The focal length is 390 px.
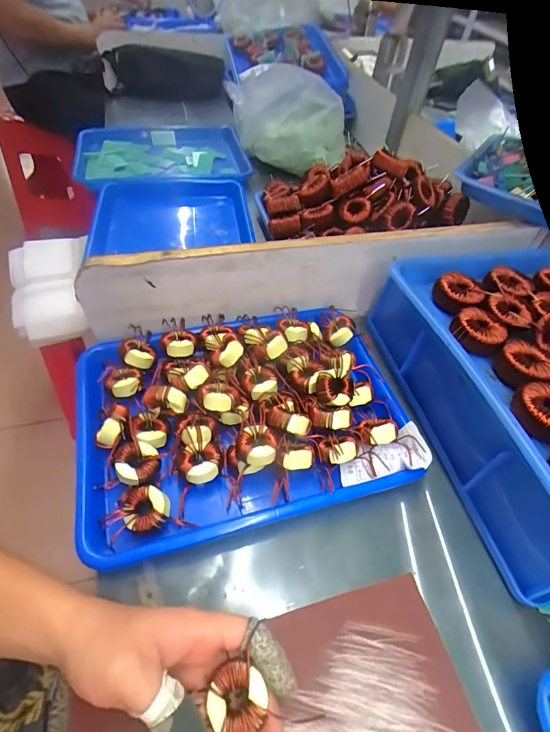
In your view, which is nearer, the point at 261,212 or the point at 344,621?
the point at 344,621

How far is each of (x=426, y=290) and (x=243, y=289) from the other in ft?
0.694

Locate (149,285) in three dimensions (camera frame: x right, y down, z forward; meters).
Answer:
(-0.138, -0.088, 0.424)

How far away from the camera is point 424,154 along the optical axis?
0.818 m

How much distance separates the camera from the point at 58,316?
0.855m

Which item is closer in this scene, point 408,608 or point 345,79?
point 408,608

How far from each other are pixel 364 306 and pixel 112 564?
0.415 metres

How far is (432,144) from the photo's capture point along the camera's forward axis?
31.85 inches

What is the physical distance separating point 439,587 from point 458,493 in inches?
3.80

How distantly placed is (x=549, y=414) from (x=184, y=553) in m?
0.331

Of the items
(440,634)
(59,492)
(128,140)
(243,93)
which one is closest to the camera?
(440,634)

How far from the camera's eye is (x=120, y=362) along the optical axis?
44.2cm

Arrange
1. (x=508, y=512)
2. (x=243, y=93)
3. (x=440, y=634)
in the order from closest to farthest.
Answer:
1. (x=440, y=634)
2. (x=508, y=512)
3. (x=243, y=93)

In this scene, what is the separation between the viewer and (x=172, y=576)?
1.103 ft

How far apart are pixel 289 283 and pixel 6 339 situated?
1.477m

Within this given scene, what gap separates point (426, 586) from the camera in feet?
1.102

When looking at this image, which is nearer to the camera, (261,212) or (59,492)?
(261,212)

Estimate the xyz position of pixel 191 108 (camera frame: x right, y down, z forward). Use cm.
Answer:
(-19.9, -61.4, 92.2)

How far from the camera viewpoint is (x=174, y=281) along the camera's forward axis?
0.427m

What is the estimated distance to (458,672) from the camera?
11.68 inches

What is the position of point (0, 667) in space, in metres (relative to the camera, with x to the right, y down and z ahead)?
(-0.245, 0.269, 0.345)

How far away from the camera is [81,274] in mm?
402

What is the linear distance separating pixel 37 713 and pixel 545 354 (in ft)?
1.787
